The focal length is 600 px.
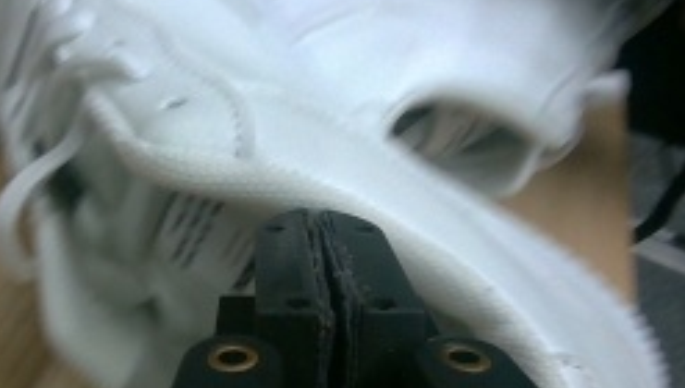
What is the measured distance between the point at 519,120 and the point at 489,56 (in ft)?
0.082

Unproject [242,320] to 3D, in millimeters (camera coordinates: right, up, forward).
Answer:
(-15, -18, 86)

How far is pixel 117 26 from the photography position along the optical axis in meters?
0.151

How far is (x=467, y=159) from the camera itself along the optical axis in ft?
0.911

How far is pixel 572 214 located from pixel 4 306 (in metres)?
0.260

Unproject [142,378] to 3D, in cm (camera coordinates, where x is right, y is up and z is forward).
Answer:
(-4.9, -4.5, 14.0)

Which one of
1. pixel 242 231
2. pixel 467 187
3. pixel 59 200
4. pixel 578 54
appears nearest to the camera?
pixel 242 231

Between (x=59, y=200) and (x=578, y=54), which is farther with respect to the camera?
(x=578, y=54)

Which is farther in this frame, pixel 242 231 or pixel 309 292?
pixel 242 231

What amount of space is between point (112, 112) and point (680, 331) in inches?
45.74

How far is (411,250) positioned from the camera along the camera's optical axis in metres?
0.113

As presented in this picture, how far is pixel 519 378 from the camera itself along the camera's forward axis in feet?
0.236

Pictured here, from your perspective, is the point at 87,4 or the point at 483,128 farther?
the point at 483,128

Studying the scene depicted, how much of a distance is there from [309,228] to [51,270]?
0.074m

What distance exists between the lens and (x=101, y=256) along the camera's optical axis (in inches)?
5.64

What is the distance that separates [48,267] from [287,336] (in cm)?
9.0

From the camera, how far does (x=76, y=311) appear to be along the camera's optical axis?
0.457 feet

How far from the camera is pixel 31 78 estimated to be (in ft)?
0.504

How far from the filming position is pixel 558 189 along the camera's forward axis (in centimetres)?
32.4

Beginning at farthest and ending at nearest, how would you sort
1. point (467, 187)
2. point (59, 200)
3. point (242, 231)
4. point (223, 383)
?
point (467, 187)
point (59, 200)
point (242, 231)
point (223, 383)

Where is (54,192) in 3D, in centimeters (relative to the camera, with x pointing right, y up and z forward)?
(-7.3, 0.1, 14.5)

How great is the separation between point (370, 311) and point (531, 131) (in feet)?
0.562

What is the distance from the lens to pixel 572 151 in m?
0.350
